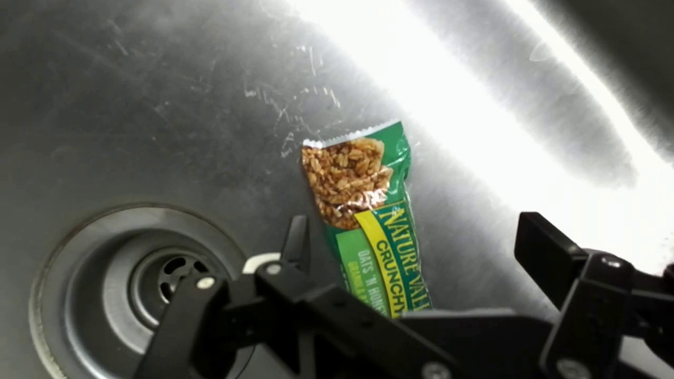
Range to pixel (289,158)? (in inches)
7.7 inches
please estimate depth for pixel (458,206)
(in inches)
7.8 inches
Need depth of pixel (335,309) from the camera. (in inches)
3.5 inches
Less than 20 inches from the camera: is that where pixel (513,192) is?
Yes
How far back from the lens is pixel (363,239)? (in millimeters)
175 millimeters
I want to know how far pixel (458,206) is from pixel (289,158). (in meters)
0.090 meters
